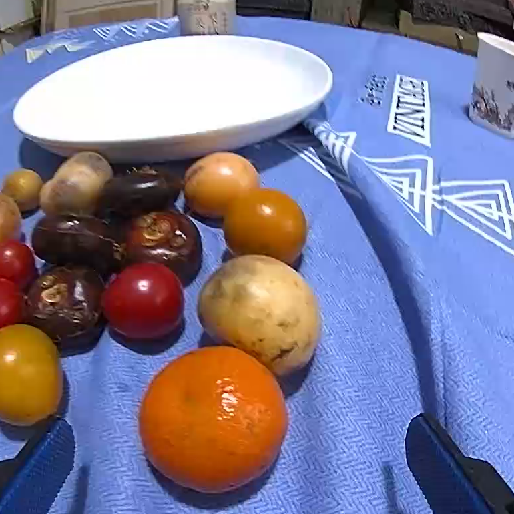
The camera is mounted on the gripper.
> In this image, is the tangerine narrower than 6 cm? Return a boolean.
true
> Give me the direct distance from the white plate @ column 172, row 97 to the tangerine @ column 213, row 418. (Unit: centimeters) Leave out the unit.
29.7
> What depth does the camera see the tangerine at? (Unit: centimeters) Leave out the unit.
10.9
